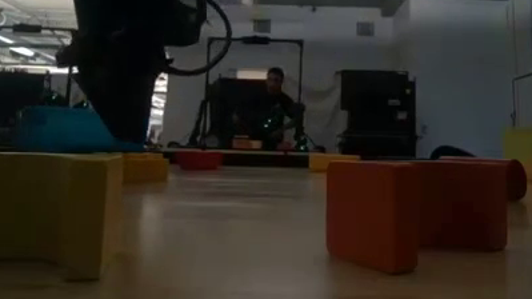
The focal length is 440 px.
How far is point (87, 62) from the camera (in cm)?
40.0
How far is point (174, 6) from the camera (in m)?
0.404
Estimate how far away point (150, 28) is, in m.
0.316
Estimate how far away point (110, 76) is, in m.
0.349
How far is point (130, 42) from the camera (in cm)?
30.6
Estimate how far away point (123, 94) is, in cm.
36.3
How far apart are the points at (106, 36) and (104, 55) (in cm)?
9.0
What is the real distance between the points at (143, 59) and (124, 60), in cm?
1.5
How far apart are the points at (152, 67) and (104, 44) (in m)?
0.052
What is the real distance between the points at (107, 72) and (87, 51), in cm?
7.0
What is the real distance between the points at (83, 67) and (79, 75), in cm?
1.5
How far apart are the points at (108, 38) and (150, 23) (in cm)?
3.4
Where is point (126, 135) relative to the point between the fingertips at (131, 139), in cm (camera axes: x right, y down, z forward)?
-1.0, -0.3, 1.2
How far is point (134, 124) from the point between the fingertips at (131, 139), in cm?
2.9
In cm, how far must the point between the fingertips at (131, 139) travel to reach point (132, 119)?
3.3
